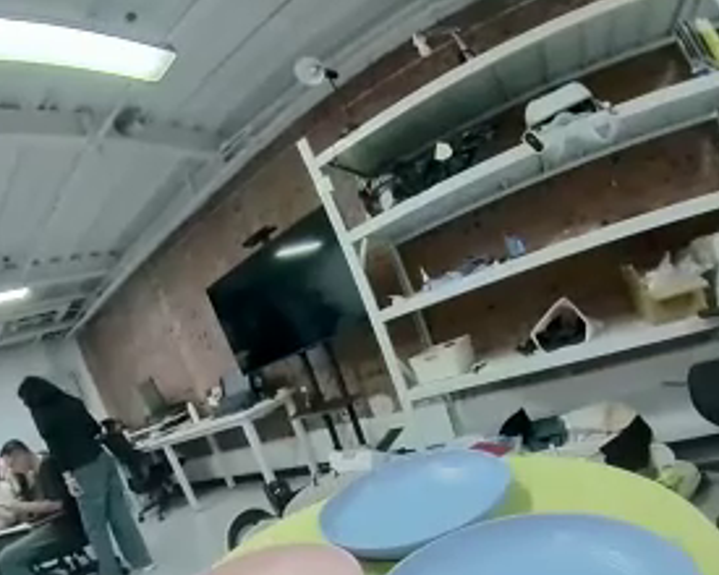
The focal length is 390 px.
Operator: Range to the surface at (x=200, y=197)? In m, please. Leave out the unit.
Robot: 3.14
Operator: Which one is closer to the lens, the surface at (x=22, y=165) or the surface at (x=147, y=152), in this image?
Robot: surface at (x=22, y=165)
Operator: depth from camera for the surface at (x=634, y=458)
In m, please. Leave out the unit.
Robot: 1.38
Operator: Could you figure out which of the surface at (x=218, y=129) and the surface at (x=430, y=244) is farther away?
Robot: surface at (x=218, y=129)
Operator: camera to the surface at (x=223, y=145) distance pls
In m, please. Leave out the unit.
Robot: 3.05
